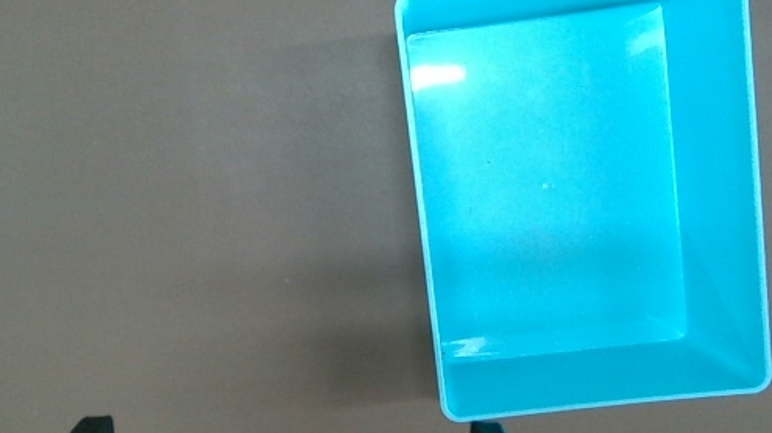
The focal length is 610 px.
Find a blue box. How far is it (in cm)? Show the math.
Position in the image: (725, 153)
Opposite edges: (418, 204), (759, 166)
Size in pixels = √((759 - 418)² + (204 - 166)²) = 343 px
Actual size ≈ 25.4 cm
Depth = focal length · actual size / size in pixels = 610 · 25.4 / 343 = 45.2 cm
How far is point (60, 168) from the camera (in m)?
0.56
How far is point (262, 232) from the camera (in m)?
0.55
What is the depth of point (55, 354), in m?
0.57
